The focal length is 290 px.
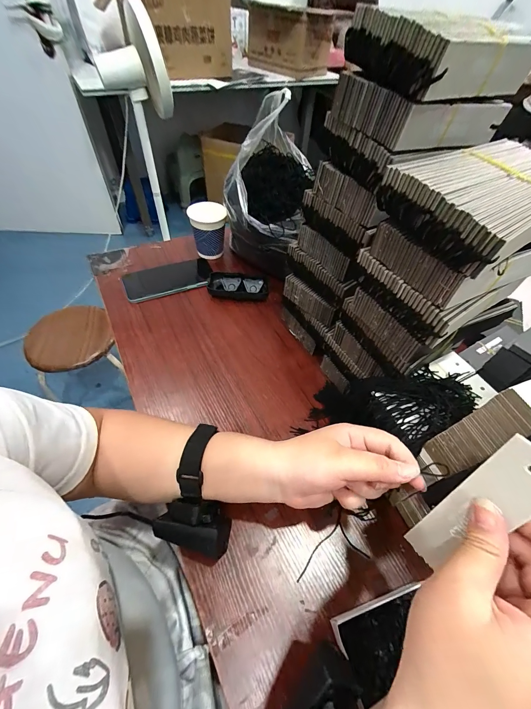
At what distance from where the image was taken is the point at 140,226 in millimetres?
1932

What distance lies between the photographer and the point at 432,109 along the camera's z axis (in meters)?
0.236

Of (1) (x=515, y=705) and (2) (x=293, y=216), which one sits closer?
(1) (x=515, y=705)

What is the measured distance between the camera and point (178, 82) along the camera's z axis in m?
1.448

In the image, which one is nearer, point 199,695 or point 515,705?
point 515,705

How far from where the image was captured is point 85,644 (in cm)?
18.4

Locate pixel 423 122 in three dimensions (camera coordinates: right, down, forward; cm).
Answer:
(13.0, -19.1, 24.2)

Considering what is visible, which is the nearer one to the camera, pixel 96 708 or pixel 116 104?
pixel 96 708

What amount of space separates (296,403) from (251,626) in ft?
0.789

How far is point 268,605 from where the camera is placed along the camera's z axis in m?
0.282

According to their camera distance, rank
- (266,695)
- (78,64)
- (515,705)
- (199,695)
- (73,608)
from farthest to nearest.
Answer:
(78,64), (199,695), (266,695), (73,608), (515,705)

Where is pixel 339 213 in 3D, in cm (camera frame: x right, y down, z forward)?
(8.3, -15.7, 32.7)

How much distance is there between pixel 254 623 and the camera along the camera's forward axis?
27.4 centimetres

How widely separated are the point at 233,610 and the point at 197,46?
2.069 meters

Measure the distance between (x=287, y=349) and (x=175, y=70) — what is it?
1.692m

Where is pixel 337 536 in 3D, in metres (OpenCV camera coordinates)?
(0.080, 0.200, 0.322)

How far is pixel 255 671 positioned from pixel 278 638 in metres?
0.029

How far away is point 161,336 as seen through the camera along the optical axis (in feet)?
1.531

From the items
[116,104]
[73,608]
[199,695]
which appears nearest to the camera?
[73,608]

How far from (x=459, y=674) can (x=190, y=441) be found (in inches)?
9.34

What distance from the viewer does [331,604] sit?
0.945 ft

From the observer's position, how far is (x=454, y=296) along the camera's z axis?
8.98 inches
